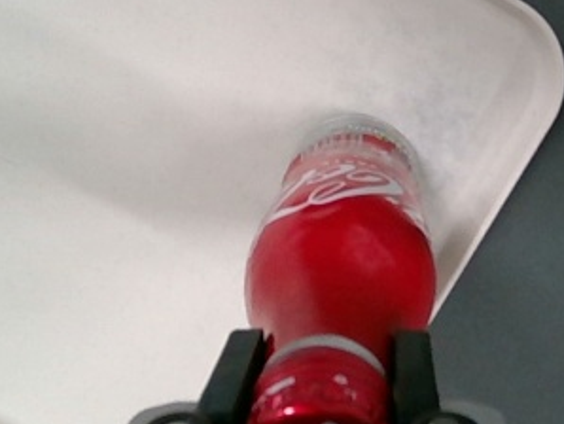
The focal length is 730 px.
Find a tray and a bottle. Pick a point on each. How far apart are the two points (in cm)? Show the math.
Tray: pixel (59, 16), depth: about 29.4 cm
Bottle: pixel (341, 267), depth: about 16.1 cm
Difference in the image plane: about 14.0 cm
Depth difference = 29.4 - 16.1 = 13.3 cm
Distance = sqrt(difference in the image plane^2 + depth difference^2) = sqrt(14.0^2 + 13.3^2) = 19.3 cm
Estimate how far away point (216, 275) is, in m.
0.306
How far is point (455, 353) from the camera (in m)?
0.316
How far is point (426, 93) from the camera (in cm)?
30.4
